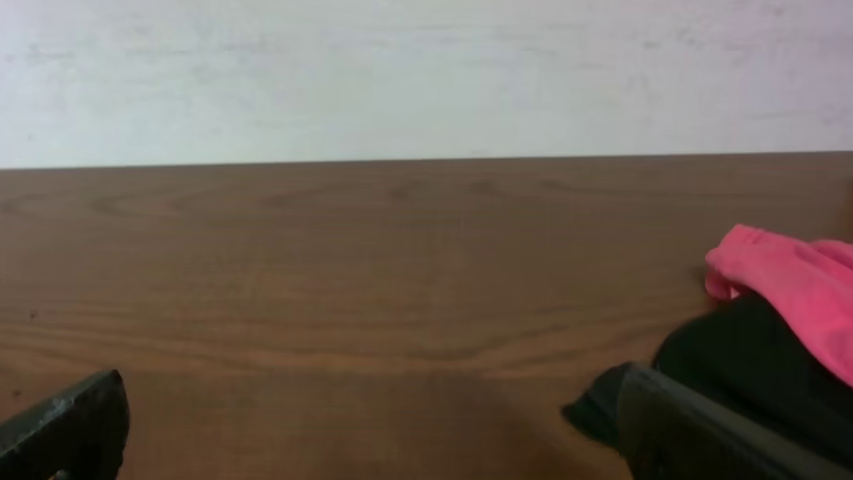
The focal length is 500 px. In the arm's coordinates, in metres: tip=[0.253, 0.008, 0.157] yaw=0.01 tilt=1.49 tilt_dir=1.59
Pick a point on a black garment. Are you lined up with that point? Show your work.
Black garment: at (736, 354)
Spot straight below the gripper: below the picture
Offset right in the picture ≈ 0.208 m
Offset up in the picture ≈ 0.156 m
Picture right, in the arm's axes = (cos(yaw), sin(yaw)) = (cos(0.01), sin(0.01)) = (1.000, 0.010)
Picture up, in the arm's axes = (-sin(yaw), cos(yaw)) = (-0.010, 1.000)
Move = offset right × picture right + offset up × picture up = 0.208 × (1.000, 0.010) + 0.156 × (-0.010, 1.000) = (0.206, 0.158) m
New position = tip + move = (0.253, 0.008) + (0.206, 0.158) = (0.459, 0.166) m
Length of the move = √(0.206² + 0.158²) = 0.260 m
Lined up (within 0.02 m)? 0.260 ≥ 0.02, so no
